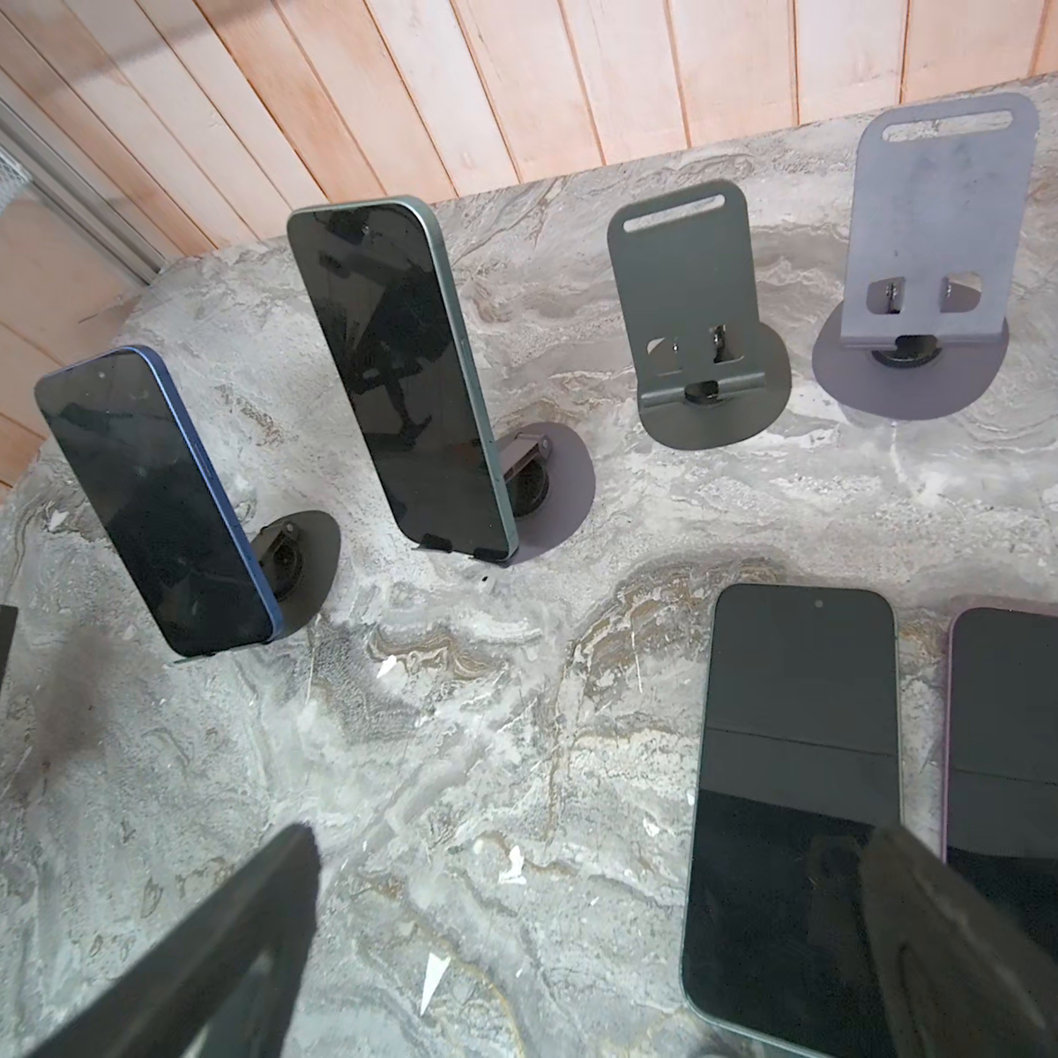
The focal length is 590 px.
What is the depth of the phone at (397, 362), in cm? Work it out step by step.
Physical size ≈ 14.4 cm
Endpoints: (356, 204), (446, 549)
Size in the image = √((446 - 356)² + (549 - 204)²) = 357 px
Distance from the camera = focal length · physical size / size in the image = 590 · 14.4 / 357 = 23.8 cm
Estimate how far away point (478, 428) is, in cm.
24.2
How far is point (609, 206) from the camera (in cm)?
43.0
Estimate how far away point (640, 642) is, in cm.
27.5
